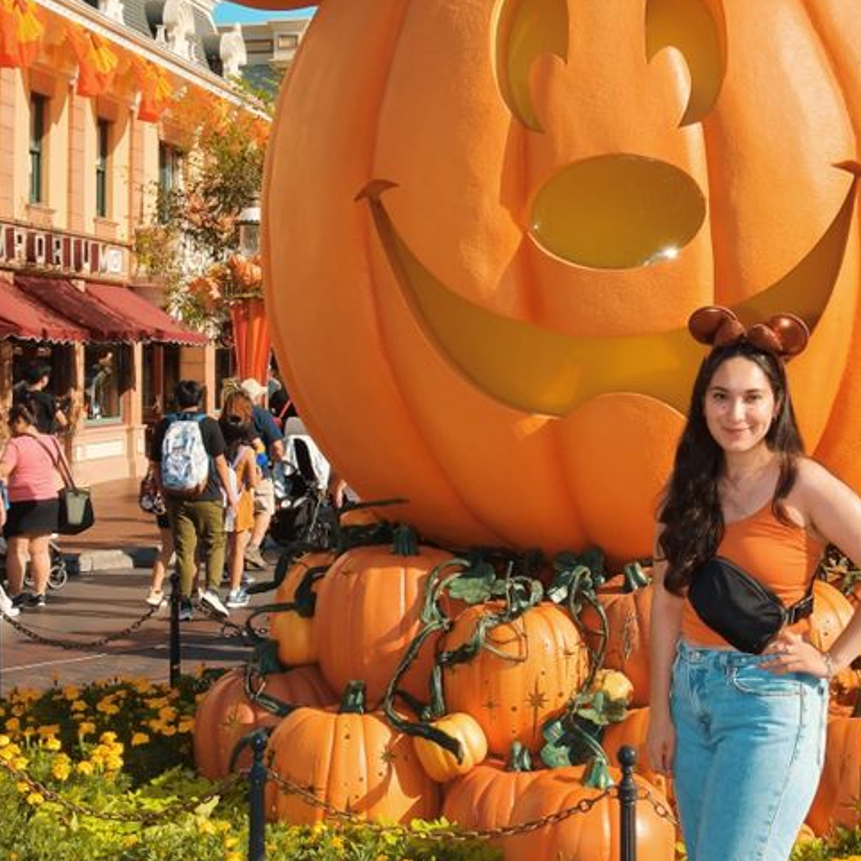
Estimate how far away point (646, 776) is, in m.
4.543
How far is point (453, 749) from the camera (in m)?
4.559
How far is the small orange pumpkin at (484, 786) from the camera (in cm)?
441.4
